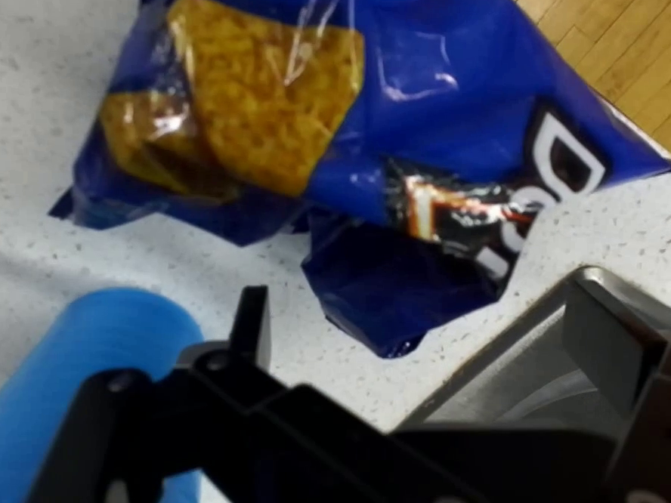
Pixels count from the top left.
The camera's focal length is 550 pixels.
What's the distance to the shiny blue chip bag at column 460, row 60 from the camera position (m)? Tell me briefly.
Maybe 0.12 m.
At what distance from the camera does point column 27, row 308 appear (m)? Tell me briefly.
It's roughly 0.20 m from the lens.
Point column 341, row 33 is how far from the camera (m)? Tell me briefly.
0.11 m.
